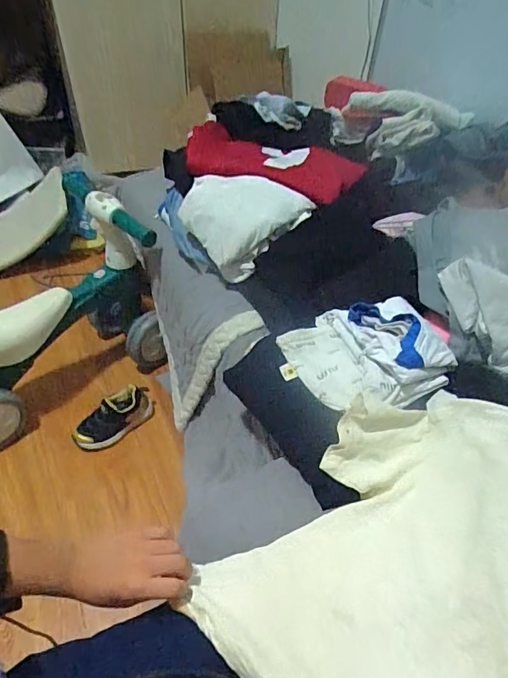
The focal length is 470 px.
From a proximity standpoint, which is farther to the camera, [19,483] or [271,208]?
[19,483]

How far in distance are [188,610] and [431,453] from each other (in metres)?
0.33

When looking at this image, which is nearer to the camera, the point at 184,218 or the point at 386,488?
the point at 386,488

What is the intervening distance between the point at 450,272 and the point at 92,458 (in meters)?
0.85

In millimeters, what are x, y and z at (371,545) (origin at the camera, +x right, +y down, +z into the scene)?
(129, 227, 481)

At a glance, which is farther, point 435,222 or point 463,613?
point 435,222

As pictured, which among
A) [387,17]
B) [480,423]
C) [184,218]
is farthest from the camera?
[387,17]

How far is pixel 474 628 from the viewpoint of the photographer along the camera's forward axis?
38.6 centimetres

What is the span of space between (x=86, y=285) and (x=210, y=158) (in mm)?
444

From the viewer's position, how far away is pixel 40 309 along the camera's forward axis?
105.2cm

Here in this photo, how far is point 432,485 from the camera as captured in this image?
51.4cm

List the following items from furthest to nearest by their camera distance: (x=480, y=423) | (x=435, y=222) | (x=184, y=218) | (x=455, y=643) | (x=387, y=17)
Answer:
(x=387, y=17)
(x=184, y=218)
(x=435, y=222)
(x=480, y=423)
(x=455, y=643)

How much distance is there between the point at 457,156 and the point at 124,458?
3.176ft

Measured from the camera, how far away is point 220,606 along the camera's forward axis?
1.351ft

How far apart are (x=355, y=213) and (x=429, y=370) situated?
38.9 cm

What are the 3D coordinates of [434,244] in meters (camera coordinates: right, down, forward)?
(0.265, -0.136, 0.686)

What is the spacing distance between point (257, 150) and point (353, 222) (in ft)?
0.74

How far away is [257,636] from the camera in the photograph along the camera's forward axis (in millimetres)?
397

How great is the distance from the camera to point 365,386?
1.903 feet

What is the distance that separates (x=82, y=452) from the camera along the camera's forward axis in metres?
1.07

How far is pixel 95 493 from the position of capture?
104.2cm

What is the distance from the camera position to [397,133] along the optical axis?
99.2cm

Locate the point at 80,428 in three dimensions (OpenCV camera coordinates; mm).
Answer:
(-400, 210, 1083)
